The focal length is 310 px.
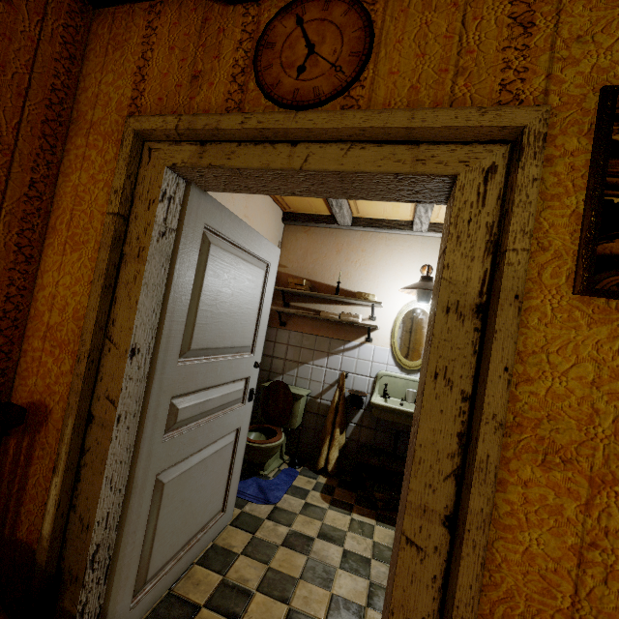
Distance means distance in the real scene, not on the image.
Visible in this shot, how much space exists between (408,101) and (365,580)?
105 inches

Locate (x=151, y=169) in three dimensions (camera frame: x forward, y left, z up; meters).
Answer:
(1.28, 0.65, 0.58)

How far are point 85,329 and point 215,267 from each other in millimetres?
641

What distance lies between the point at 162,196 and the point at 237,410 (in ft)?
4.81

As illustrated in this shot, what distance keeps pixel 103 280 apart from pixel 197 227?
0.46 metres

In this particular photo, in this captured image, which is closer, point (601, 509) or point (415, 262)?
point (601, 509)

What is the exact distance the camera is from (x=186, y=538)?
1781 millimetres

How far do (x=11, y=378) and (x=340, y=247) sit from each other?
10.3 feet

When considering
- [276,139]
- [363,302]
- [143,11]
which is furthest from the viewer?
[363,302]

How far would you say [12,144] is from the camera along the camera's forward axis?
1.26 metres

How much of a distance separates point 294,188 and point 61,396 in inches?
51.8

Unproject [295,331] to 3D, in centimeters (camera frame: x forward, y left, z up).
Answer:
(385, 17, -27)

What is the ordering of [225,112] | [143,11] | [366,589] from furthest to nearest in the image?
[366,589] > [143,11] > [225,112]

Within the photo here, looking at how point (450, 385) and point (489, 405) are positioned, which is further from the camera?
point (450, 385)

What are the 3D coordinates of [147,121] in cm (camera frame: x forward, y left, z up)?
(126, 66, 76)

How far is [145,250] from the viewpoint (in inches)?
49.3

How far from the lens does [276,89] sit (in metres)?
1.16

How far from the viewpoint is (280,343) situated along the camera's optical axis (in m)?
3.89

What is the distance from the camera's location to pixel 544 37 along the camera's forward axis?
0.94 m

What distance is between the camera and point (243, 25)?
1236 mm

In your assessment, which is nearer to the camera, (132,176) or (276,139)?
(276,139)

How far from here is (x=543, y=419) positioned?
85 centimetres

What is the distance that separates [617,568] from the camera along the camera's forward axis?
0.78 metres
